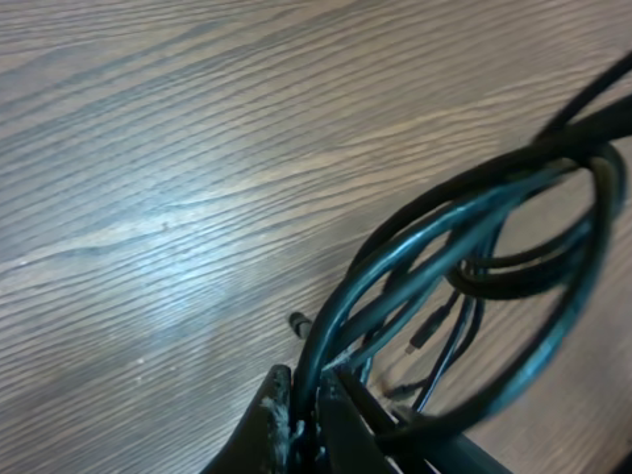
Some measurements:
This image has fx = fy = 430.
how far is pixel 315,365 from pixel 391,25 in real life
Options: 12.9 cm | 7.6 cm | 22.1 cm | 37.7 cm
37.7 cm
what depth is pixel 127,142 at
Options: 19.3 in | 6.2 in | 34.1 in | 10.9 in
10.9 in
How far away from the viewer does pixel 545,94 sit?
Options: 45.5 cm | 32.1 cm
45.5 cm
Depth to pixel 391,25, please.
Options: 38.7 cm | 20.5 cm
38.7 cm
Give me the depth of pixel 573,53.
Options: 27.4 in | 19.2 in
19.2 in
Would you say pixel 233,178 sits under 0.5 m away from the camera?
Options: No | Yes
Yes
